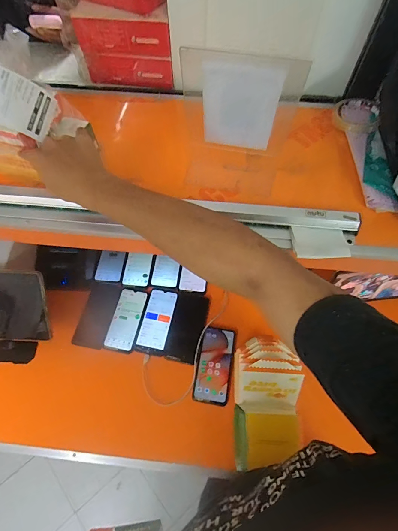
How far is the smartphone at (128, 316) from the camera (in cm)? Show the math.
Opposite edges: (134, 290), (115, 350)
True size across the view ≈ 15.9 cm
Apparent size = √((134 − 115)² + (350 − 290)²) = 63 px
Focal length ≈ 300 px
Depth = focal length × true size / apparent size = 300 × 15.9 / 63 = 75.7 cm
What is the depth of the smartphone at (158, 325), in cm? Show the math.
Opposite edges: (164, 290), (148, 351)
True size across the view ≈ 15.8 cm
Apparent size = √((164 − 148)² + (351 − 290)²) = 63 px
Depth = focal length × true size / apparent size = 300 × 15.8 / 63 = 75.2 cm
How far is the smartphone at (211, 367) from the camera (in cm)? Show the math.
Opposite edges: (219, 328), (209, 404)
True size across the view ≈ 17.8 cm
Apparent size = √((219 − 209)² + (404 − 328)²) = 77 px
Depth = focal length × true size / apparent size = 300 × 17.8 / 77 = 69.4 cm
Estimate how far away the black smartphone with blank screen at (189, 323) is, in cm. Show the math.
Opposite edges: (196, 293), (178, 362)
True size across the view ≈ 17.6 cm
Apparent size = √((196 − 178)² + (362 − 293)²) = 71 px
Depth = focal length × true size / apparent size = 300 × 17.6 / 71 = 74.4 cm
